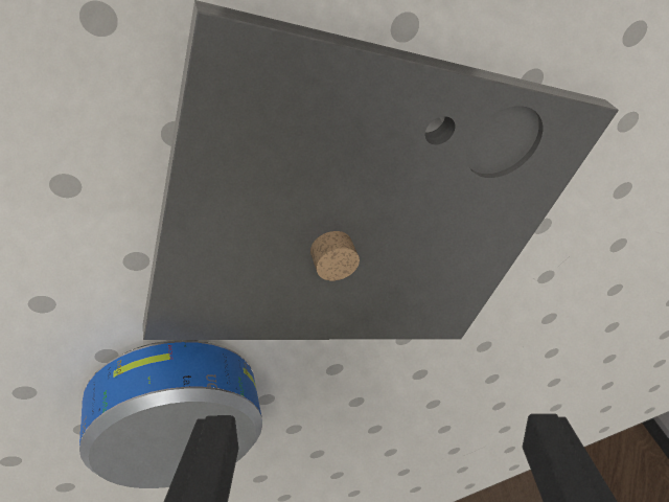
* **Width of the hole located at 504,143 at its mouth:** 3 cm
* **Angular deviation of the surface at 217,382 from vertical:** 0 degrees
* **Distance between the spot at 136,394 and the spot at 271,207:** 10 cm
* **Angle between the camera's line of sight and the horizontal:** 44 degrees
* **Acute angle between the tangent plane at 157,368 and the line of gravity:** 0 degrees
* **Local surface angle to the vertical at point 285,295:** 90 degrees
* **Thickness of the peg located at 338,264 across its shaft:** 2 cm
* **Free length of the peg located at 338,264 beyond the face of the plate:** 1 cm
